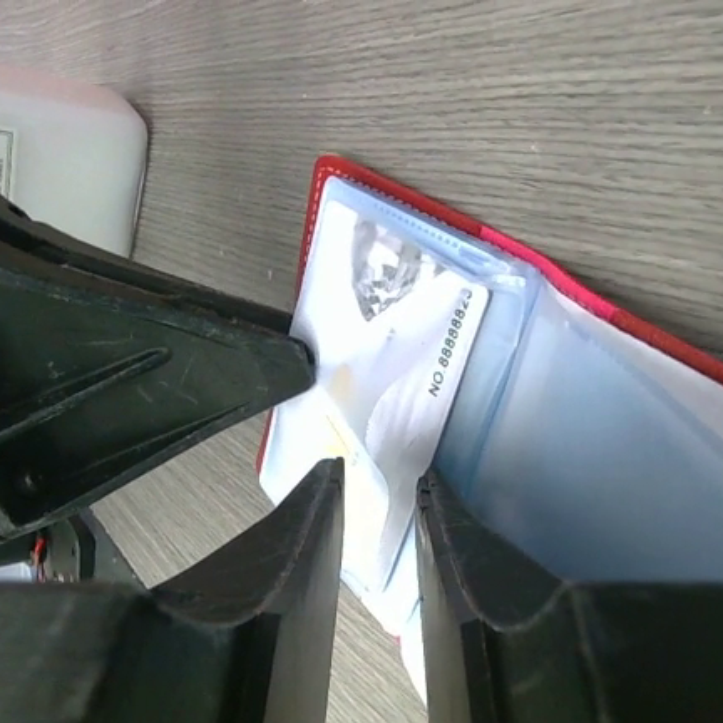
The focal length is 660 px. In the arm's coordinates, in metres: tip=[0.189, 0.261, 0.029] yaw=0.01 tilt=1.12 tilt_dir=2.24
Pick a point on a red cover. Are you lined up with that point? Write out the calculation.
Red cover: at (337, 166)
Where the gripper would land if lowered straight down: (398, 476)
Gap right in the image ≈ -0.032 m
Gap up in the image ≈ 0.078 m
Image right, in the arm's axes = (cos(yaw), sin(yaw)) = (cos(0.01), sin(0.01)) = (1.000, 0.010)
Image up, in the arm's axes = (-sin(yaw), cos(yaw)) = (-0.010, 1.000)
Move = gap right × image right + gap up × image up = -0.032 × (1.000, 0.010) + 0.078 × (-0.010, 1.000) = (-0.033, 0.078) m
Target = tip + move = (0.189, 0.261) + (-0.033, 0.078) = (0.156, 0.339) m
Length of the move = √((-0.033)² + 0.078²) = 0.085 m
Lined up (within 0.02 m)? 0.085 ≥ 0.02, so no
